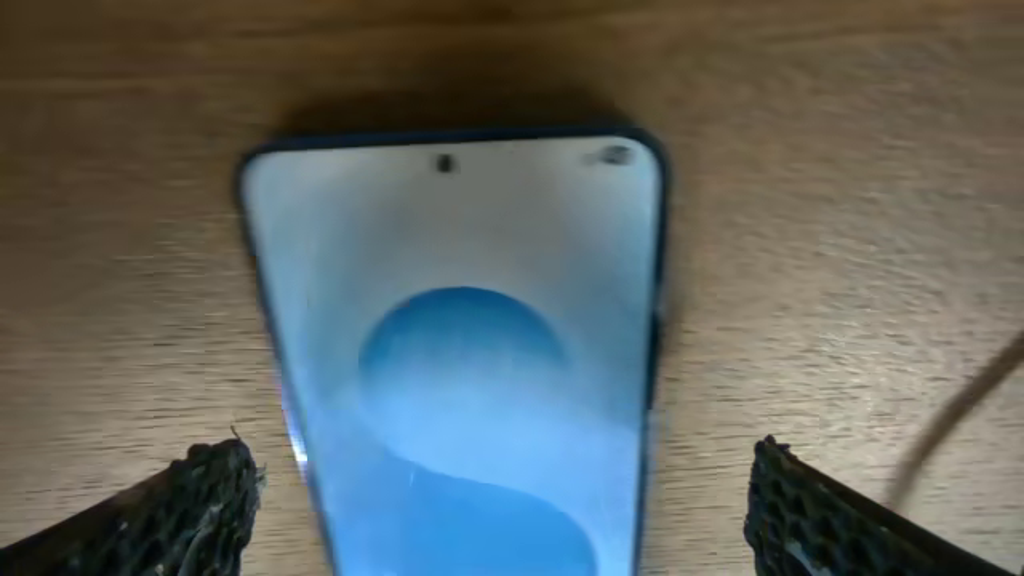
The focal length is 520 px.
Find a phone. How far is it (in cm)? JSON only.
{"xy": [456, 248], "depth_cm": 9.8}
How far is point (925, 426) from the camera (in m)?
0.122
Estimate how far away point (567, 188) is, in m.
0.094
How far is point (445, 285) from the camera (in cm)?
10.0
